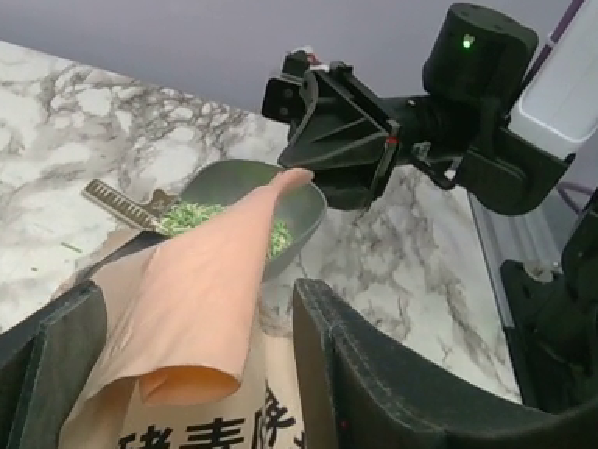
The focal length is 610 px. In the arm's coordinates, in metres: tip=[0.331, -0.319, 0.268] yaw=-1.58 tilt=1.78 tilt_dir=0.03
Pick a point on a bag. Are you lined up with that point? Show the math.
Bag: at (181, 441)
Where the gripper would land, going straight down: (197, 293)
Offset right in the image ≈ 0.005 m (measured parallel to the ground, though from here the point appears left of the landing spot)
Offset up in the image ≈ -0.008 m
Image right, in the arm's axes = (cos(yaw), sin(yaw)) = (cos(-1.58), sin(-1.58)) = (-0.009, -1.000)
Image up, in the arm's axes = (-sin(yaw), cos(yaw)) = (1.000, -0.009)
Move = offset right × image right + offset up × image up = 0.005 × (-0.009, -1.000) + (-0.008) × (1.000, -0.009) = (-0.008, -0.005) m
Goal = tip + move = (0.331, -0.319) + (-0.008, -0.005) = (0.323, -0.324) m
Length of the move = √((-0.008)² + (-0.005)²) = 0.009 m
Lined up (within 0.02 m)? 0.009 < 0.02, so yes
